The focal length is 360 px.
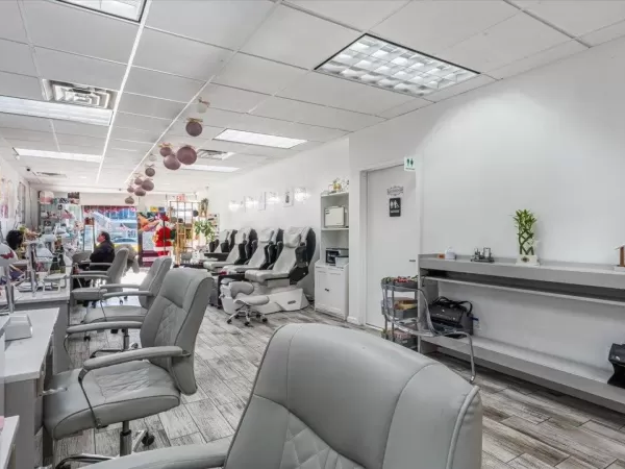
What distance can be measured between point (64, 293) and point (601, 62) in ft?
16.0

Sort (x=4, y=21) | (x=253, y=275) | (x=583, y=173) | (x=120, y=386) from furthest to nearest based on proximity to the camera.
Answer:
(x=253, y=275) > (x=583, y=173) > (x=4, y=21) > (x=120, y=386)

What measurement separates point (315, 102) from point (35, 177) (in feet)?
31.3

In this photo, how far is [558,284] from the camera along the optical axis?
331cm

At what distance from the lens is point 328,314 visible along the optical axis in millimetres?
6010

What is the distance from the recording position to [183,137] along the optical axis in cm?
561

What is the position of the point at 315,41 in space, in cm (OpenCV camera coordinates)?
(1, -155, 290)

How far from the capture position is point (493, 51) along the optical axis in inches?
124

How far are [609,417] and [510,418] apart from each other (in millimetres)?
748

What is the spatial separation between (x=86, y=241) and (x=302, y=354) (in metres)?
14.9

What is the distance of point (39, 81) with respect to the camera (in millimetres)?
3494

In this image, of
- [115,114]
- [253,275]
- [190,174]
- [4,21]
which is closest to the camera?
[4,21]

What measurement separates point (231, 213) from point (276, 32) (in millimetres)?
7589

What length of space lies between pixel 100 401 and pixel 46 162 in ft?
26.1

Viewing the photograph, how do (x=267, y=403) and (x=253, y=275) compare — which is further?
(x=253, y=275)

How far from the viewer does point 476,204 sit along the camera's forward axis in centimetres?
396

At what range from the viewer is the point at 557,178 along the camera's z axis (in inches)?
132

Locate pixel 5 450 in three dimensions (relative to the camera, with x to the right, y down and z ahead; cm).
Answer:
(-75, 53, 84)

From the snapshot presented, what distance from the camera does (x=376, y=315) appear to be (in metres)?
5.30

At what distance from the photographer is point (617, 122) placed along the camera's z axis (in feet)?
9.93

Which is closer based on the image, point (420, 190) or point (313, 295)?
point (420, 190)

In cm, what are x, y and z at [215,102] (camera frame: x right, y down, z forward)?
(-116, -156, 419)

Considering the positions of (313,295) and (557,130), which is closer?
(557,130)
